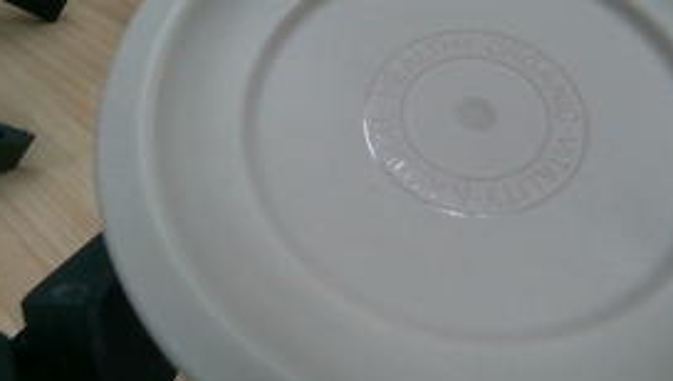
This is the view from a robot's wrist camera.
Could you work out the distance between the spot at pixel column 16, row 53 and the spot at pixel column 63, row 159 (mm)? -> 79
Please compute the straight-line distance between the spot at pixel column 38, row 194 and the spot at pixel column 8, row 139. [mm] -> 24
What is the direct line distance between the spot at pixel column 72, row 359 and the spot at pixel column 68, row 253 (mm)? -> 152
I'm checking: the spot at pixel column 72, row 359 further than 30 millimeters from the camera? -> yes
